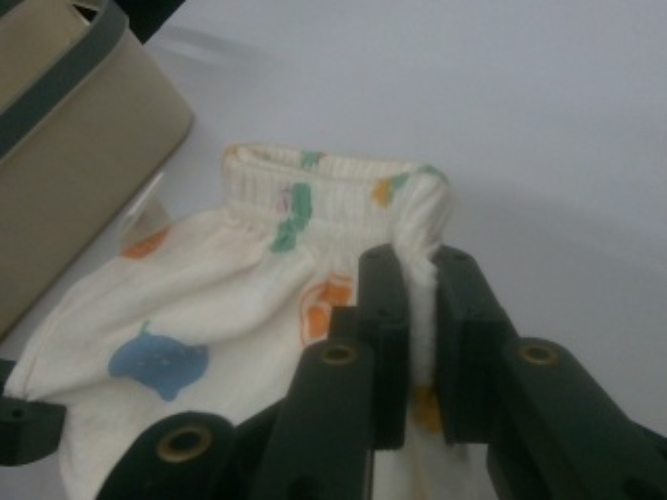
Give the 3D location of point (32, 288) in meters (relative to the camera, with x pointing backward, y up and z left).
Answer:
(-0.305, -0.025, 0.191)

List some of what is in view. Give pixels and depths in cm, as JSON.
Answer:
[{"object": "bin", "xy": [23, 157], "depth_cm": 26.8}]

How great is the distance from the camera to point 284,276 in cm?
13.5

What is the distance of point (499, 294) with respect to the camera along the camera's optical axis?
7.22 inches

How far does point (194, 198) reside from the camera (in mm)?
298

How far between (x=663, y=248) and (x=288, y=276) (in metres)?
0.14

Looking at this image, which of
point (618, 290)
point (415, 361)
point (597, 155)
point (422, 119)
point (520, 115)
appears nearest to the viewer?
point (415, 361)

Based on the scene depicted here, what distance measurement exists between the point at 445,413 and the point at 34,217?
0.953 feet

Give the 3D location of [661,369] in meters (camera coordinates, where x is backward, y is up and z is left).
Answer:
(-0.146, -0.041, -0.113)

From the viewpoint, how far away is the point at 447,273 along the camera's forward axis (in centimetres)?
8.6

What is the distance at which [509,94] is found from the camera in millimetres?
232

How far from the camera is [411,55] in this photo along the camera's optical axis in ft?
0.92

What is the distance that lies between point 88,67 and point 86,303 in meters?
0.17

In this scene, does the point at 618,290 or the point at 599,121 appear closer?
the point at 618,290

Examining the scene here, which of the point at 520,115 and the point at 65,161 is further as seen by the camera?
the point at 65,161

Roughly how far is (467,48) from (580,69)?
6.8 cm

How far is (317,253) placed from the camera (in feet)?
0.43

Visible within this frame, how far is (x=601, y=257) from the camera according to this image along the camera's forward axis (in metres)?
0.17
